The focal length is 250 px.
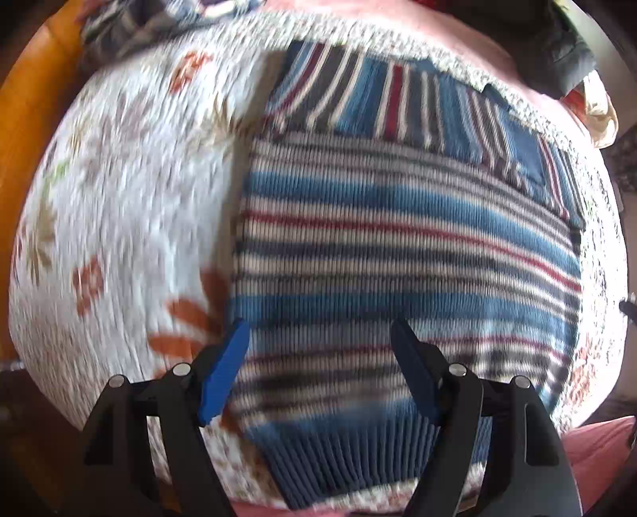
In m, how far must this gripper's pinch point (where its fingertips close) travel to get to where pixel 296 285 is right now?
0.066

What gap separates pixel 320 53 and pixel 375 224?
22.8 centimetres

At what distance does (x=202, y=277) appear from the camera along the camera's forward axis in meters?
0.195

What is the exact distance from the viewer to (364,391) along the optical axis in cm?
18.4

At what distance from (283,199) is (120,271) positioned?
7.07 inches

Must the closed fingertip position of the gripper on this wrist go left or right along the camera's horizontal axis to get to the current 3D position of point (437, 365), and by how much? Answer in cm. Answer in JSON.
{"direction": "right", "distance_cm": 4.1}

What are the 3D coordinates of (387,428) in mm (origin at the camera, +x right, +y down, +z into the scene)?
(61, 150, 179)

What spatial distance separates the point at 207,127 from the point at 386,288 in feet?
0.800

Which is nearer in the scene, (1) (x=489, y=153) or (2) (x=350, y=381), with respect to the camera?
(2) (x=350, y=381)

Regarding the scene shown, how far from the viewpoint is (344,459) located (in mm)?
171

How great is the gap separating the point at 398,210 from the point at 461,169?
0.310ft

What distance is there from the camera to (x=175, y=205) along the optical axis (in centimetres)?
20.1

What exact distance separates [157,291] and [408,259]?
0.746 ft

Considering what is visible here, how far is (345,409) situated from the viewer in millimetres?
180

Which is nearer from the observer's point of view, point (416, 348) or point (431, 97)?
point (416, 348)

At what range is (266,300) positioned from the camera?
0.617 ft

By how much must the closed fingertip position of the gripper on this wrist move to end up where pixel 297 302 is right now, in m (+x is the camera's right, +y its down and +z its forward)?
(-0.017, -0.003, 0.059)

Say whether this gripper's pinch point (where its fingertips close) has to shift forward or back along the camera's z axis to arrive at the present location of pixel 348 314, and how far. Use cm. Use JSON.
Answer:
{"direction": "forward", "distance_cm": 6.3}

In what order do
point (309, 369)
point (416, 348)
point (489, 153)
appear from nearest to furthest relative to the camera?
point (416, 348)
point (309, 369)
point (489, 153)

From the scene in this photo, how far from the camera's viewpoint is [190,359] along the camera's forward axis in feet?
0.603

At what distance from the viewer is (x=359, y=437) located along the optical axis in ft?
0.579

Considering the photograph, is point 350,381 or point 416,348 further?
point 350,381

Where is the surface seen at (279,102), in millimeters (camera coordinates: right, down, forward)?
(-41, -162, 209)

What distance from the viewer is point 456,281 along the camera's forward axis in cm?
20.3

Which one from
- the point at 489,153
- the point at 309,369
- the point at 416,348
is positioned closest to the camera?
the point at 416,348

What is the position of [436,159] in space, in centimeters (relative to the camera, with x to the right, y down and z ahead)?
(11.8, -10.4, 21.1)

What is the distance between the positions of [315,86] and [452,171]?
17.2 cm
